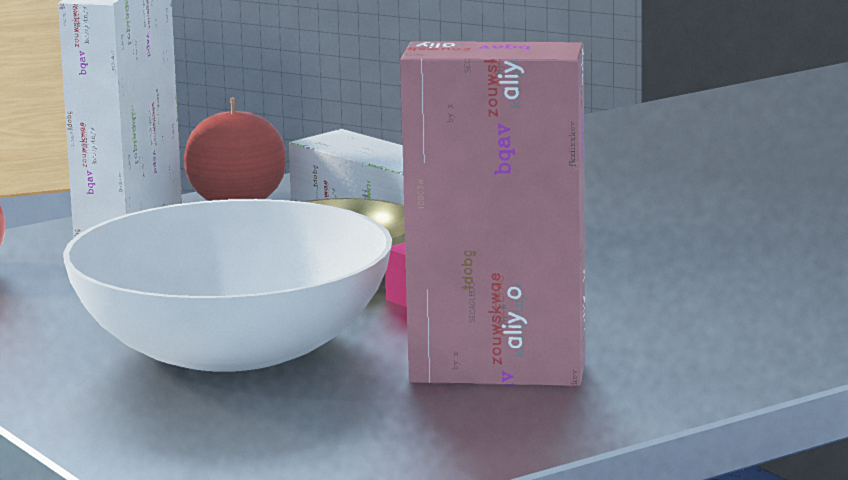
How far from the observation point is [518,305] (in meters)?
1.378

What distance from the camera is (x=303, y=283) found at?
1503 mm

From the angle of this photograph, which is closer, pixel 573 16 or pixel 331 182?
pixel 331 182

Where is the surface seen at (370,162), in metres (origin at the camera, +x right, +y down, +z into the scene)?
(-0.033, -0.048, 1.663)

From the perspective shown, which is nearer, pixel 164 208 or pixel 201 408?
pixel 201 408

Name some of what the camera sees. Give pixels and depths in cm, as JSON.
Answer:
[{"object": "box", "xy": [119, 107], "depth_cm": 159.7}]

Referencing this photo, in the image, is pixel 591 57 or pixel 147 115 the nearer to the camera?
pixel 147 115

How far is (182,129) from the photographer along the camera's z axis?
4.685 metres

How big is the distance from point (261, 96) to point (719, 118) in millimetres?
2735

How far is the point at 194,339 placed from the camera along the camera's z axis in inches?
54.13

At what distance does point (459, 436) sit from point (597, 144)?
0.547 m

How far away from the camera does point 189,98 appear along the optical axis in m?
4.660

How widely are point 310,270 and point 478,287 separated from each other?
157 mm

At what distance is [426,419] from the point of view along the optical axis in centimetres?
134.8

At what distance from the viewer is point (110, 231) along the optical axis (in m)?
1.489

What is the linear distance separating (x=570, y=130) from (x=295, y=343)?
18.3 centimetres

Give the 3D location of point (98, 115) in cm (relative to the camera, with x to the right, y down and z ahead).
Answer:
(-19.4, -7.4, 160.3)

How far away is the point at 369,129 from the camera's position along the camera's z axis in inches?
176.79
